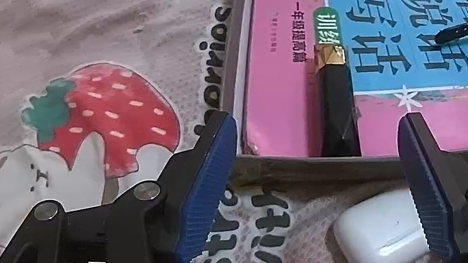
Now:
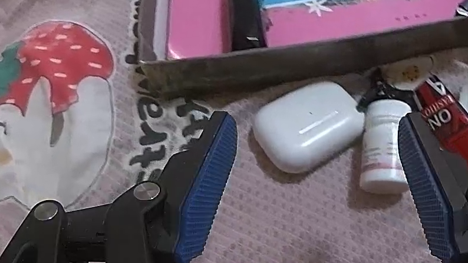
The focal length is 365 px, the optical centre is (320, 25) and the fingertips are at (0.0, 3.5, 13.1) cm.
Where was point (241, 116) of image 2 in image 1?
[321, 214]
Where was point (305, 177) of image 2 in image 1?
out of view
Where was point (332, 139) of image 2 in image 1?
[413, 248]
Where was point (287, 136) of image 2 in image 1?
[370, 242]
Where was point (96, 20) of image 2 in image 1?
[161, 74]
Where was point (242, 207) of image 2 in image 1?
out of view
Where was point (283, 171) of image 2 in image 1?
out of view
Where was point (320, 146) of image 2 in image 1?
[401, 255]
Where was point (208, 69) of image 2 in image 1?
[296, 166]
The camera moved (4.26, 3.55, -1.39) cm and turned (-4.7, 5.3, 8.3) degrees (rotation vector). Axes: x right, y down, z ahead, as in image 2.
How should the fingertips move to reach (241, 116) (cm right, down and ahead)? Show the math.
In image 1: (321, 214)
Lens distortion: too large to triangulate
Depth ≈ 19.7 cm
Right of the camera ≈ -4.5 cm
Down from the camera ≈ 5.1 cm
Offset = (right, down, depth) - fingertips = (-4.5, 5.1, 19.7) - (0.0, 3.5, 13.1) = (-4.5, 1.6, 6.6) cm
Between the fingers? no
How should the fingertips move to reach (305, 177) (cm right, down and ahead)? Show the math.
In image 1: out of view, so can't triangulate
Depth ≈ 18.1 cm
Right of the camera ≈ -0.8 cm
Down from the camera ≈ 8.1 cm
Offset = (right, down, depth) - fingertips = (-0.8, 8.1, 18.1) - (0.0, 3.5, 13.1) = (-0.8, 4.6, 5.0) cm
Between the fingers? no
